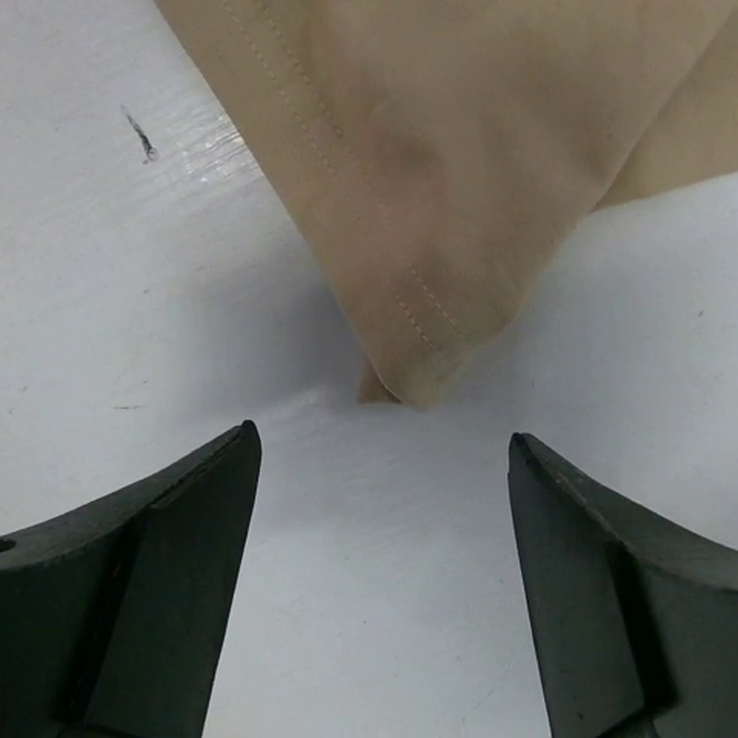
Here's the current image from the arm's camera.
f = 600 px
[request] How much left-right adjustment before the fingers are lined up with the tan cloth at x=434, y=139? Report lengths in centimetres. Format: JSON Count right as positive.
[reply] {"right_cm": 1.2}
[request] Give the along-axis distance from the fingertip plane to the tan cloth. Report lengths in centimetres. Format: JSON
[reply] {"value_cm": 6.2}
